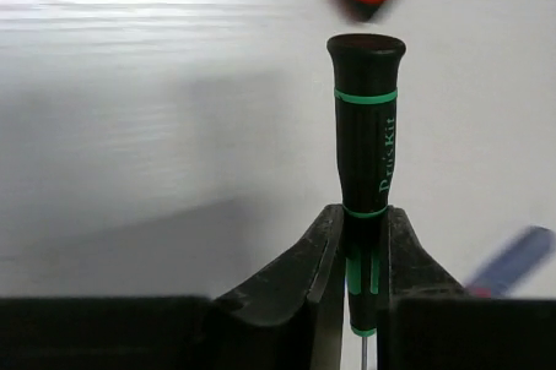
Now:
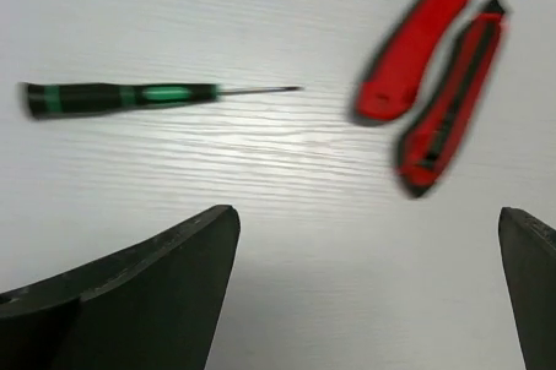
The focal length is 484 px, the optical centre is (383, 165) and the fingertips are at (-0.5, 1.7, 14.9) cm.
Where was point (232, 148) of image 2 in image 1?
out of view
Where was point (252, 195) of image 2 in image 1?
[76, 48]
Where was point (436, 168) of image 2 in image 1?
out of view
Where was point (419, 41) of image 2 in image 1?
out of view
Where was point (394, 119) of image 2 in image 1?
out of view
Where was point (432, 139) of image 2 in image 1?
out of view
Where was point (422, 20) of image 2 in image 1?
out of view
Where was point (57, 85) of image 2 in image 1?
out of view
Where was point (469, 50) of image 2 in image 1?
out of view
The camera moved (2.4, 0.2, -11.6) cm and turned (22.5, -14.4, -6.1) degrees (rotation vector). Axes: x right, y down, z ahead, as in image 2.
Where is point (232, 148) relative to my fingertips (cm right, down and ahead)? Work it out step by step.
In image 1: out of view, so can't triangulate
Depth by eye ≈ 29.3 cm
Right of the camera = (x - centre x) · depth / focal length = (232 - 383) · 29.3 / 484 = -9.1 cm
Down from the camera = (y - centre y) · depth / focal length = (148 - 165) · 29.3 / 484 = -1.0 cm
From the fingertips = (right, down, depth) - fingertips = (-9.1, -1.0, 29.3) - (-0.5, 1.7, 14.9) = (-8.6, -2.7, 14.4) cm
Would the fingertips close on that exact spot? no
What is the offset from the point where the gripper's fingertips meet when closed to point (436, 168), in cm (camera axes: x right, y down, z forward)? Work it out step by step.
In image 1: out of view, so can't triangulate
Depth by eye ≈ 32.3 cm
Right of the camera = (x - centre x) · depth / focal length = (436 - 383) · 32.3 / 484 = 3.5 cm
Down from the camera = (y - centre y) · depth / focal length = (168 - 165) · 32.3 / 484 = 0.2 cm
From the fingertips = (right, down, depth) - fingertips = (3.5, 0.2, 32.3) - (-0.5, 1.7, 14.9) = (4.0, -1.5, 17.4) cm
Would the fingertips close on that exact spot? no
